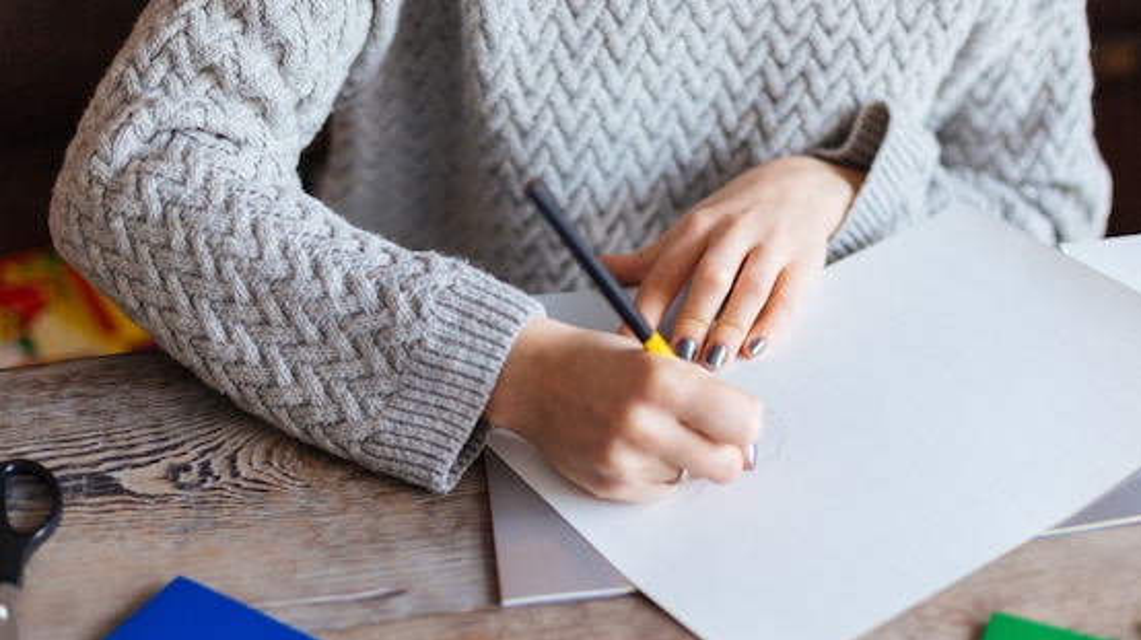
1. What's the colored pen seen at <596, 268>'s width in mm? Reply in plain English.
It measures about 9 mm.
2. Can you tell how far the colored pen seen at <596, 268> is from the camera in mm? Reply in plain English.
1181 mm.
